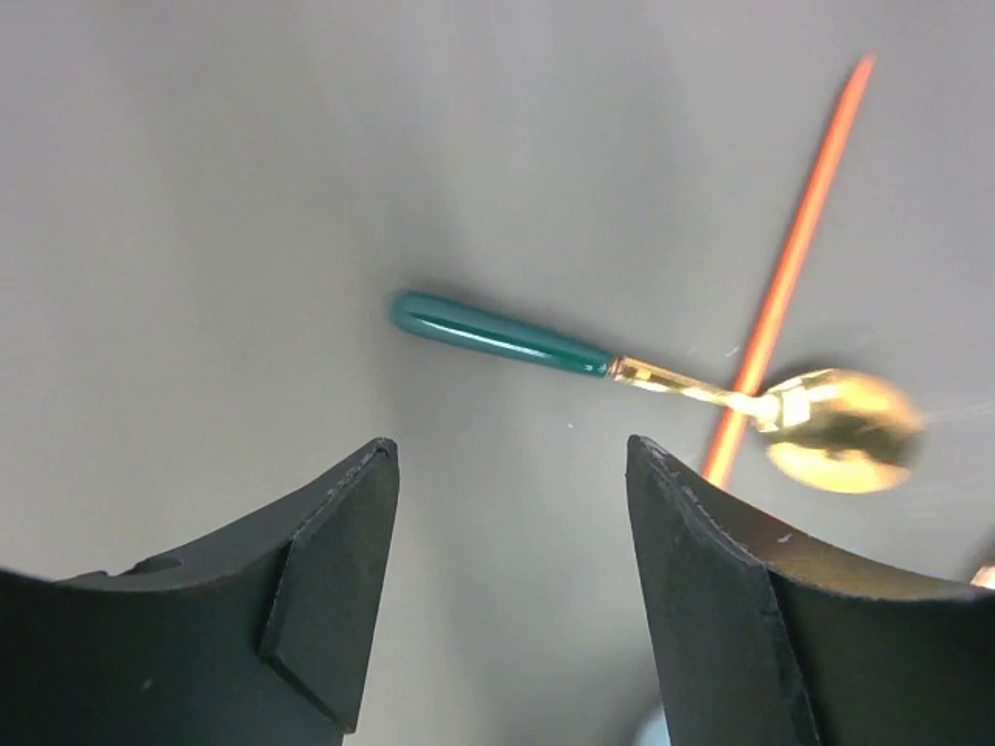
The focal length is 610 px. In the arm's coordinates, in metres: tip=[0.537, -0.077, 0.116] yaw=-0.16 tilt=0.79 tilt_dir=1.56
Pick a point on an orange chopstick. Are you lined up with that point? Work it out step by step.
Orange chopstick: at (726, 439)
Going straight down, the gripper lands at: (548, 399)
Gap right in the image ≈ 0.069 m
Gap up in the image ≈ -0.014 m
Image right, in the arm's axes = (cos(yaw), sin(yaw)) = (cos(-0.16), sin(-0.16)) = (0.987, -0.159)
Image up, in the arm's axes = (-sin(yaw), cos(yaw)) = (0.159, 0.987)
Move = gap right × image right + gap up × image up = 0.069 × (0.987, -0.159) + (-0.014) × (0.159, 0.987) = (0.066, -0.025) m
Target = tip + move = (0.537, -0.077) + (0.066, -0.025) = (0.603, -0.102) m
Distance to move = √(0.066² + (-0.025)²) = 0.071 m
Lined up (within 0.02 m)? 0.071 ≥ 0.02, so no
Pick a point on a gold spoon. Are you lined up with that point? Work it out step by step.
Gold spoon: at (841, 431)
Going straight down, the gripper lands at: (548, 399)
Gap right in the image ≈ 0.109 m
Gap up in the image ≈ -0.010 m
Image right, in the arm's axes = (cos(yaw), sin(yaw)) = (cos(-0.16), sin(-0.16)) = (0.987, -0.159)
Image up, in the arm's axes = (-sin(yaw), cos(yaw)) = (0.159, 0.987)
Move = gap right × image right + gap up × image up = 0.109 × (0.987, -0.159) + (-0.010) × (0.159, 0.987) = (0.106, -0.027) m
Target = tip + move = (0.537, -0.077) + (0.106, -0.027) = (0.643, -0.104) m
Distance to move = √(0.106² + (-0.027)²) = 0.109 m
Lined up (within 0.02 m)? 0.109 ≥ 0.02, so no
